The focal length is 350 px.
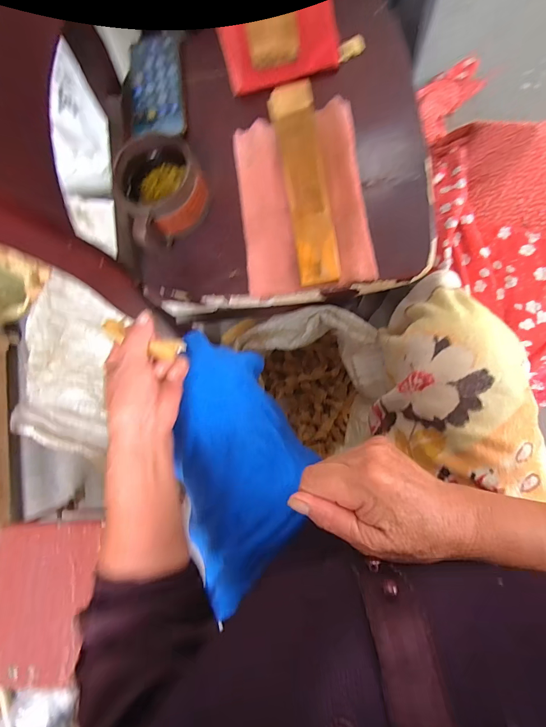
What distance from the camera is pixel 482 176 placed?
2.109 feet

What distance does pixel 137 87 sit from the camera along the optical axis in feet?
1.64

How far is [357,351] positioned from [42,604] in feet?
2.36

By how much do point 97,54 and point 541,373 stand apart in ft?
2.85

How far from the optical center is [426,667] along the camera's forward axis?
0.17 m

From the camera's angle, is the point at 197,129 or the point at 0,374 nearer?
the point at 197,129

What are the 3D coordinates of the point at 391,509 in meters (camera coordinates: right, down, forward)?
(0.073, 0.091, 0.219)

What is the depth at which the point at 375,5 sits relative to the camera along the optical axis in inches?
19.10

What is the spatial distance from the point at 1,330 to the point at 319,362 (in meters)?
0.85

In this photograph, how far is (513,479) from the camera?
1.159ft

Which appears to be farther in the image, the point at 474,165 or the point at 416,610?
the point at 474,165

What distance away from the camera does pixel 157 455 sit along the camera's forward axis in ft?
1.06

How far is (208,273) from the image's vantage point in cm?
45.3

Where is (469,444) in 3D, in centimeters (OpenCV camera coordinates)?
(20.3, 8.4, 36.4)

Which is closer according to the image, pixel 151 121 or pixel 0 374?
pixel 151 121

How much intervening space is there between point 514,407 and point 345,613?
0.29m

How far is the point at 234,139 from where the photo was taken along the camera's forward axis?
1.544ft

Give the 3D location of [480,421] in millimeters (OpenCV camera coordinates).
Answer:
(213, 60, 361)

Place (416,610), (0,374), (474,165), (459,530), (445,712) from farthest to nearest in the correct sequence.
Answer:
(0,374)
(474,165)
(459,530)
(416,610)
(445,712)

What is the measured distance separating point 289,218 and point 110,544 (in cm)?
39.9

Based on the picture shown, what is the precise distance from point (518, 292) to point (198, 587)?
2.098 ft

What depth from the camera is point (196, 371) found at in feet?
1.31

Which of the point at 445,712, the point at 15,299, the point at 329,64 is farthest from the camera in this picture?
the point at 15,299
